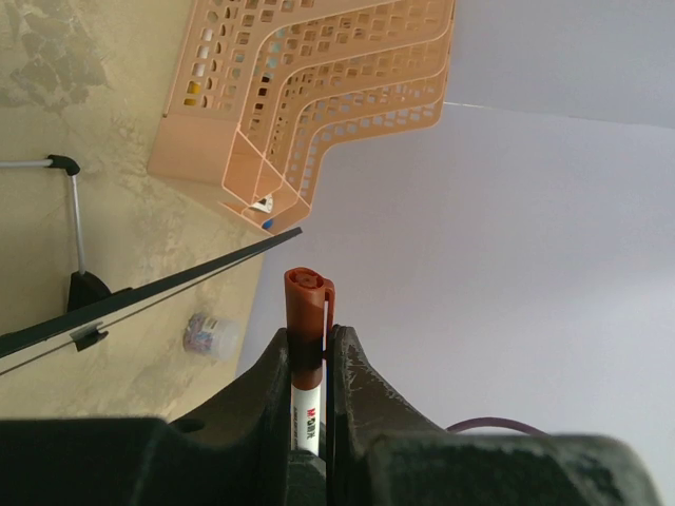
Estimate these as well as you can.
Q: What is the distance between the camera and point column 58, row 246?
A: about 38.2 cm
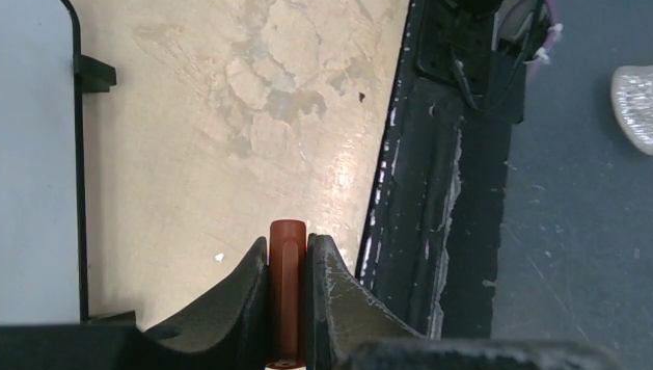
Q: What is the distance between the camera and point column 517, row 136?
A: about 39.6 cm
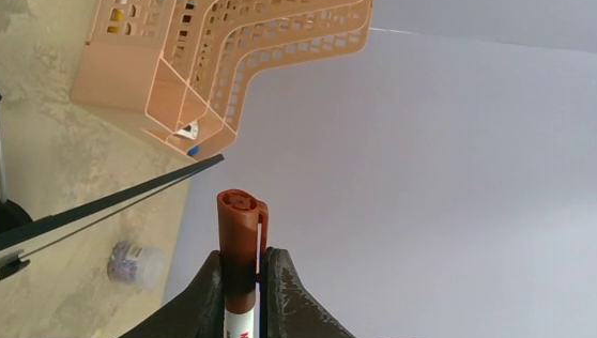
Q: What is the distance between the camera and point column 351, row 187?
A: about 86.9 cm
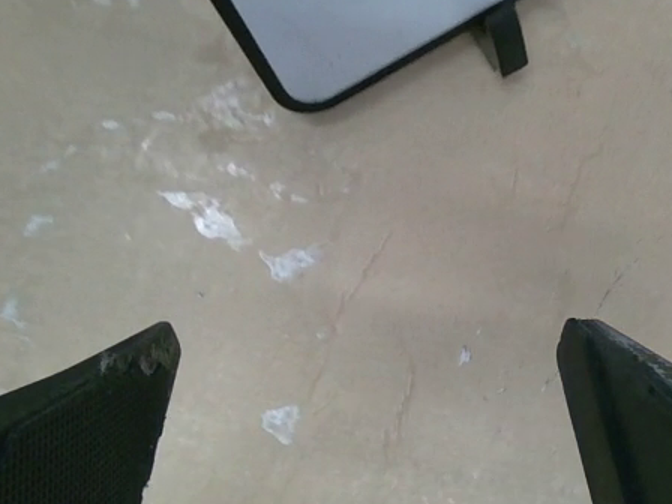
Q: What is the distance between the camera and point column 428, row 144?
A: about 28.1 cm
